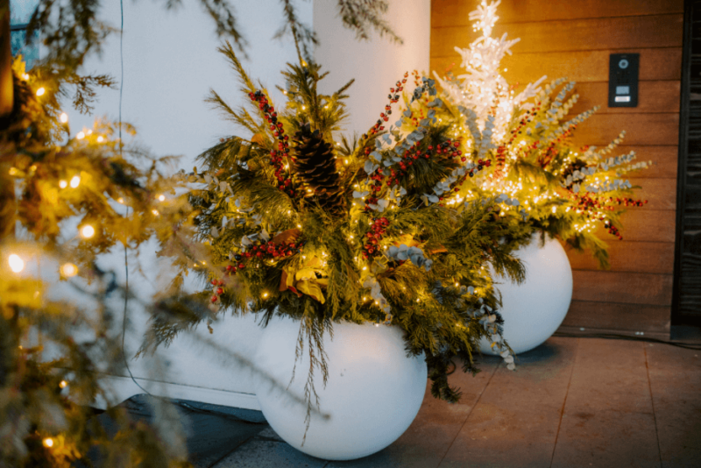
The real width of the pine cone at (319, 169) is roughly 0.10 m.
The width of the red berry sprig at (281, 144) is 0.05 m.
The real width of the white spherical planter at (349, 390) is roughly 0.46 m.
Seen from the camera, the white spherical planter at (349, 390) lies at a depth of 2.03 m.
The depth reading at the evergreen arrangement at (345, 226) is 1.97 m.
